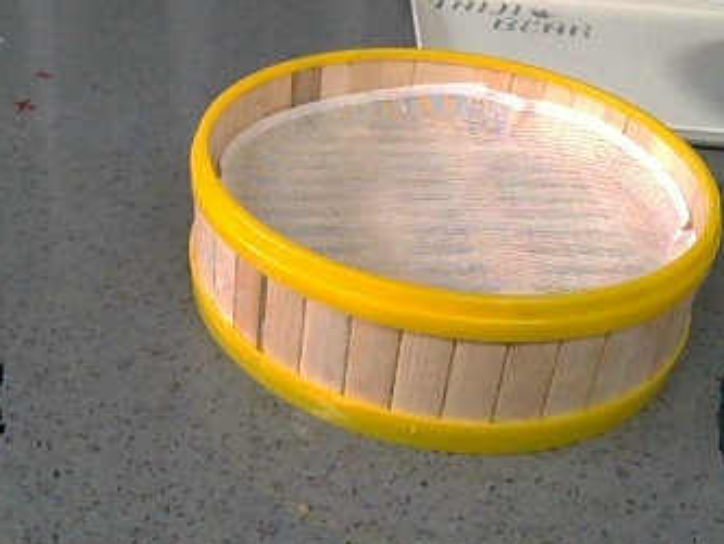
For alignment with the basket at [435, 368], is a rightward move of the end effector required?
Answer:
yes
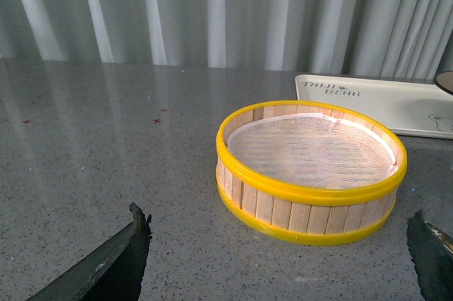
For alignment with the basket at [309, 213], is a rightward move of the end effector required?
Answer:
yes
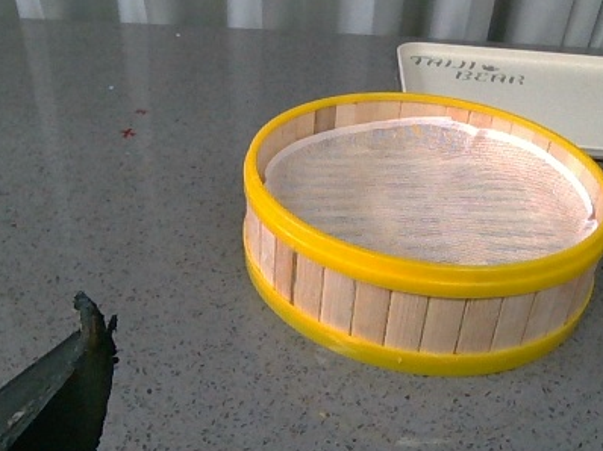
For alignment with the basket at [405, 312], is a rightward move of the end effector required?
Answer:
yes
